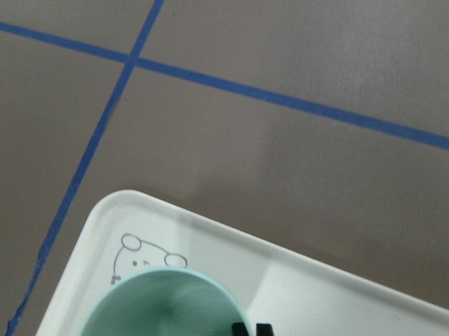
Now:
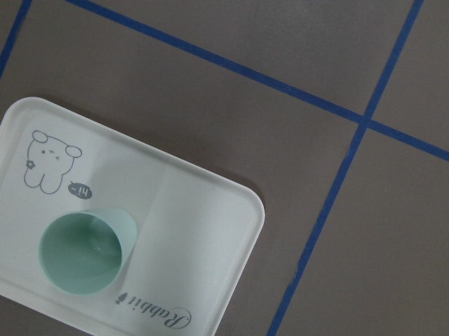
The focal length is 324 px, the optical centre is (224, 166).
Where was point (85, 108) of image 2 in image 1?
[192, 200]
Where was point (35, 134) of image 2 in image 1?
[125, 238]
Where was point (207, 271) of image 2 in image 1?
out of view
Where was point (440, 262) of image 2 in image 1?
out of view
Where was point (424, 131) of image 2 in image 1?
out of view
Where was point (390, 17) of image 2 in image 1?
out of view
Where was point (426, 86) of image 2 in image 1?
out of view
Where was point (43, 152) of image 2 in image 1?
[134, 263]
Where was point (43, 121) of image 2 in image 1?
[136, 221]
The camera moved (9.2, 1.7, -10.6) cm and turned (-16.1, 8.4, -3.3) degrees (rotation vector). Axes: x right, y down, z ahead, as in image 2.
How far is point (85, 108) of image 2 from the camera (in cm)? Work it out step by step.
Match in image 1: (192, 200)
Lens distortion: small
Without the rotation = (192, 200) rotated by (16.1, -8.4, 3.3) degrees = (143, 104)
Disparity in x = 143 − 85 = 58 px
Pixels from centre = 143 − 224 = -81 px
Depth = (focal length × move right − pixels from centre × move ahead) / disparity = (324 × 9.2 − (-81) × (-10.6)) / 58 = (2980.8 − 858.6) / 58 = 2122.2 / 58 = 36.6 cm
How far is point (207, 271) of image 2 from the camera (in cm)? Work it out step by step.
Match in image 1: out of view, so can't triangulate
Estimated depth ≈ 37.0 cm
